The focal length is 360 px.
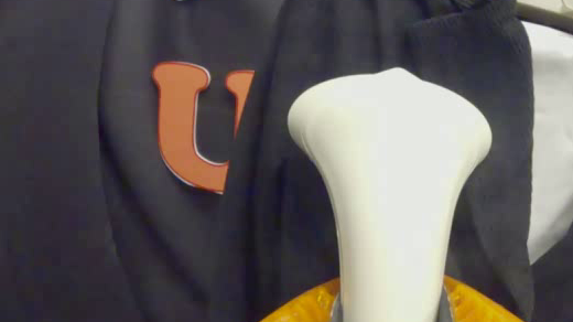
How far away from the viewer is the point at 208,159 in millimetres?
772

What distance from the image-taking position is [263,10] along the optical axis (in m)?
0.663

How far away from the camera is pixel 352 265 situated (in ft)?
0.387

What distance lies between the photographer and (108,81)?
0.796 metres

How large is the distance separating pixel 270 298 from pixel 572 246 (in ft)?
0.686

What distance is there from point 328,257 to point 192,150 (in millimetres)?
622

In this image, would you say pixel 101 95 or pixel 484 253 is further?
pixel 101 95

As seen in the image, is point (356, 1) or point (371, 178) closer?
point (371, 178)

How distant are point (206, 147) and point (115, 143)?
271mm

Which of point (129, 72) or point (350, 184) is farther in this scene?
point (129, 72)

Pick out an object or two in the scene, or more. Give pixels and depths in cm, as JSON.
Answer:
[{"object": "black jacket", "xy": [387, 23], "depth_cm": 18.5}, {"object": "cream garment steamer", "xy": [387, 233], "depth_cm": 11.5}]

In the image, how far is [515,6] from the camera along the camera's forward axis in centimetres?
16.4

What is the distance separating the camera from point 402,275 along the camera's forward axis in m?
0.109

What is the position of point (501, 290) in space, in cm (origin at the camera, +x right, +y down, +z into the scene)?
(12.0, 9.3, 16.9)

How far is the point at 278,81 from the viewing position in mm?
220

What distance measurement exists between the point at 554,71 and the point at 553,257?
5.35 inches

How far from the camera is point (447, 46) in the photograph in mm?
174

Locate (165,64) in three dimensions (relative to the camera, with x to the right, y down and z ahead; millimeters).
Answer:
(-288, -236, 748)
